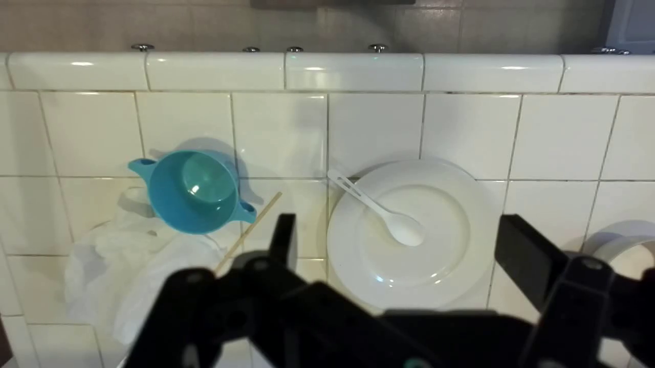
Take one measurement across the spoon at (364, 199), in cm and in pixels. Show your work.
Real span ≈ 15.2 cm
Endpoints: (328, 172), (421, 242)
Apparent span = √((421 − 328)² + (242 − 172)²) = 116 px
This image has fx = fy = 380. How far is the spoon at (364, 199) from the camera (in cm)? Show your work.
Distance = focal length × real span / apparent span = 380 × 15.2 / 116 = 49.8 cm
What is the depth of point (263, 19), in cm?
107.5
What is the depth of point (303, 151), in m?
0.454
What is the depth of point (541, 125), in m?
0.441
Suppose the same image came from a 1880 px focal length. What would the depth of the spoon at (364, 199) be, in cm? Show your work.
Distance = focal length × real span / apparent span = 1880 × 15.2 / 116 = 246.3 cm
